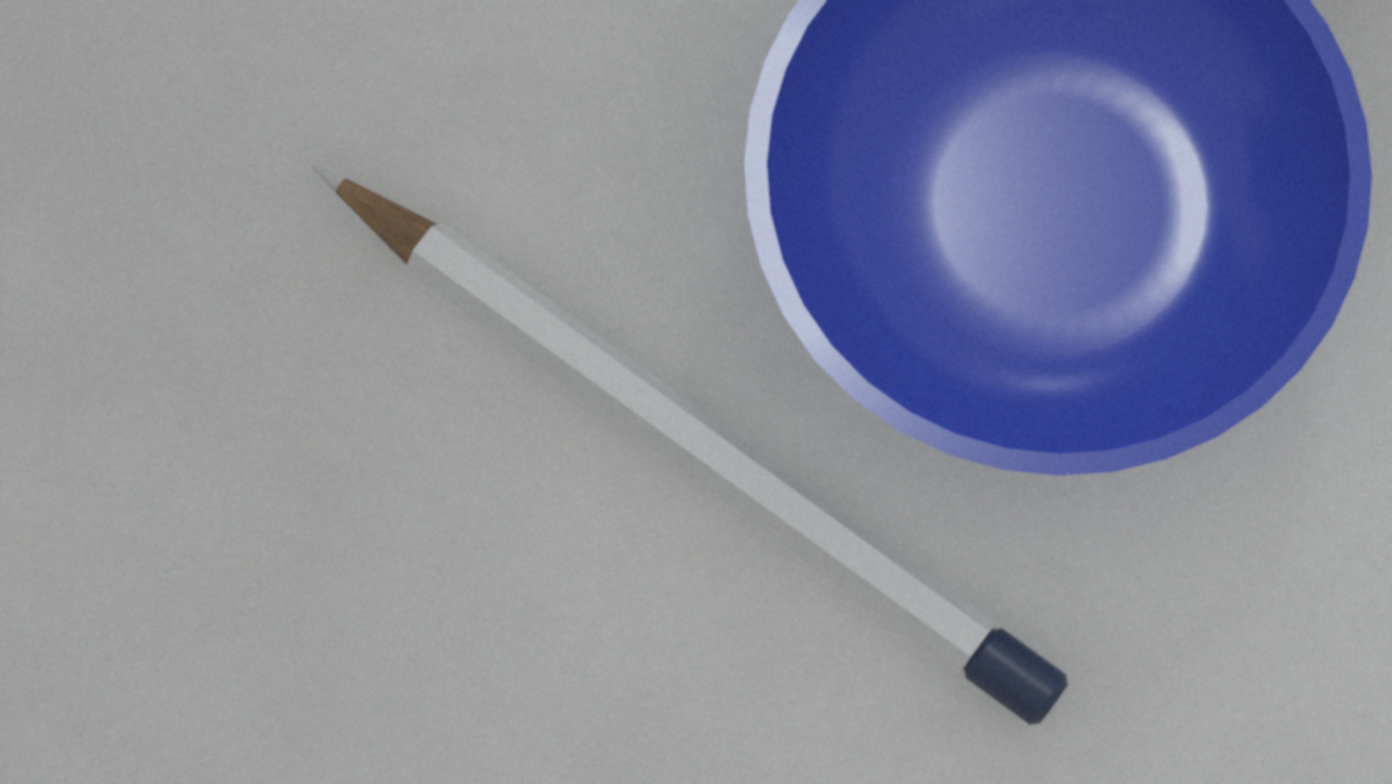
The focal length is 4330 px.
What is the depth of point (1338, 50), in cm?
59.2
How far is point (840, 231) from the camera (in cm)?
60.0
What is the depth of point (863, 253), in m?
0.602
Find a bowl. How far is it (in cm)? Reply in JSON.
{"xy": [1059, 215], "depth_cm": 60.4}
